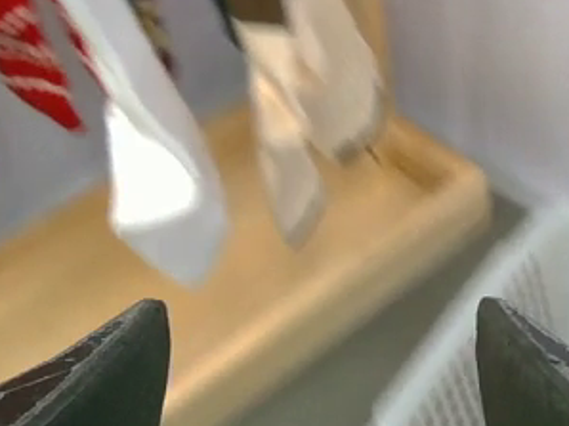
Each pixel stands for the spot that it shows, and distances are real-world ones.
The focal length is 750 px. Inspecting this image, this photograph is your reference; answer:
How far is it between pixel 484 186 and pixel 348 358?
17.1 cm

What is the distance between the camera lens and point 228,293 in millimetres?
597

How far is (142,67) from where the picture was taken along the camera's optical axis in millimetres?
276

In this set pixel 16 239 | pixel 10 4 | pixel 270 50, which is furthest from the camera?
pixel 16 239

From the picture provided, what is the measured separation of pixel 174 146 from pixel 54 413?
0.207 m

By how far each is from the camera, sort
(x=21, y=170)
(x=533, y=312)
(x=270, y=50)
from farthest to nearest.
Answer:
(x=21, y=170), (x=533, y=312), (x=270, y=50)

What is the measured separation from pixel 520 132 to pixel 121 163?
0.404m

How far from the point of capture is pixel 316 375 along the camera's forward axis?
538mm

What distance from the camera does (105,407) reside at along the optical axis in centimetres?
10.8

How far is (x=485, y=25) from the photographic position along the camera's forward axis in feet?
1.862

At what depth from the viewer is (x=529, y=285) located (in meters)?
0.453

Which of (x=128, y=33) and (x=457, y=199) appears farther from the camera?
(x=457, y=199)

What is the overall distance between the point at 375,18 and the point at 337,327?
0.754 ft

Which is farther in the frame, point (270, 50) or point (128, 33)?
point (270, 50)

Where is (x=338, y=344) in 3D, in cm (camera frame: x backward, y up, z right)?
(-55.2, -9.7, 4.1)

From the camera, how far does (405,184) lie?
2.098ft

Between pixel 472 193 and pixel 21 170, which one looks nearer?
pixel 472 193

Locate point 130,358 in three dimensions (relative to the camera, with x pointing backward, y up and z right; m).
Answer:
(-0.122, -0.023, -0.024)

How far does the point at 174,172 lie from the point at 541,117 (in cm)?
37.3

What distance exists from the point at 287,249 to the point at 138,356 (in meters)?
0.491

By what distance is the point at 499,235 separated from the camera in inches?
23.40

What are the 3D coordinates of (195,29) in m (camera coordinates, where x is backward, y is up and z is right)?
(-0.749, 0.181, -0.087)

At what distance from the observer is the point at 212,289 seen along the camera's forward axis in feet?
1.980
